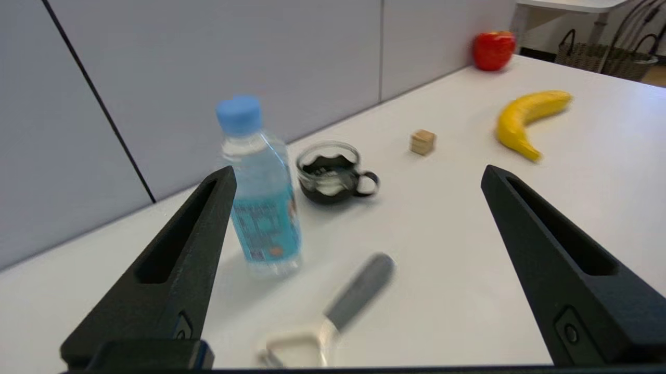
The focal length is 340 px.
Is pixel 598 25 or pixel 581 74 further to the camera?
pixel 598 25

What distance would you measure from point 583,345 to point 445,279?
0.843 feet

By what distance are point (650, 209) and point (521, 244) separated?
1.327 ft

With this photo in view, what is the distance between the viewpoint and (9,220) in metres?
0.348

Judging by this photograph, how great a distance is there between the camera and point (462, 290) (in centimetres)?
31.2

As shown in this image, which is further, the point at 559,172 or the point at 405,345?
the point at 559,172

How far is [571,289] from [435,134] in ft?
1.554

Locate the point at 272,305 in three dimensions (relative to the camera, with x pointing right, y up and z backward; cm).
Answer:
(-6.1, -10.7, -31.1)

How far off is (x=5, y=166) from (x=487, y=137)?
583 mm

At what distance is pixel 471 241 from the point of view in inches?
14.01

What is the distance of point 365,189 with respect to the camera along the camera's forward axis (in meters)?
0.432

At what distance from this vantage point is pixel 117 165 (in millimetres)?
386

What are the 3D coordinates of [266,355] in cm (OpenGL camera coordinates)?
(-5.9, -13.5, -27.4)

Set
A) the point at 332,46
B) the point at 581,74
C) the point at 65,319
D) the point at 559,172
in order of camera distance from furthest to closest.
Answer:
1. the point at 581,74
2. the point at 332,46
3. the point at 559,172
4. the point at 65,319

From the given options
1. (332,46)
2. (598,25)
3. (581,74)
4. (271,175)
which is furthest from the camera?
(598,25)

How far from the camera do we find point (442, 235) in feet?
1.197

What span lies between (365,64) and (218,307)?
428 mm

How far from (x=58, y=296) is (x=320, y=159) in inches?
12.17

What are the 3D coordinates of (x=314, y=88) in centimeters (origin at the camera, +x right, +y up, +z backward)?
(-3.7, 15.7, -51.2)

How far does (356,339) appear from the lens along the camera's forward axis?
281mm

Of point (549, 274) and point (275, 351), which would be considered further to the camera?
point (275, 351)

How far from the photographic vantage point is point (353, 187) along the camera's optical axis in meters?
0.399

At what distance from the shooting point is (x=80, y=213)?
0.386 m
